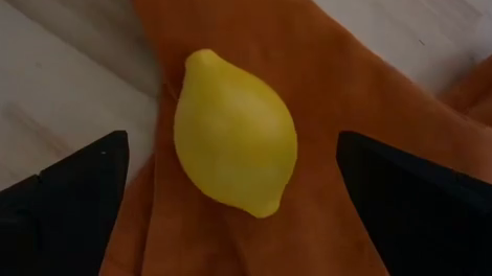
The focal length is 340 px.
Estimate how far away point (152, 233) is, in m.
0.13
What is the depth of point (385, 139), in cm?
13.2
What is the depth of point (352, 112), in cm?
13.5
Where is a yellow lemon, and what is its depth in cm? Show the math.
Location: (235, 132)
Endpoints: (176, 110), (296, 159)
Size in pixels = sqrt((296 - 176)**2 + (159 - 110)**2) = 130 px
Real size ~ 4.6 cm
Depth = focal length * real size / size in pixels = 340 * 4.6 / 130 = 12.0 cm
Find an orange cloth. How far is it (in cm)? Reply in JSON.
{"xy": [326, 36], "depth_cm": 13.7}
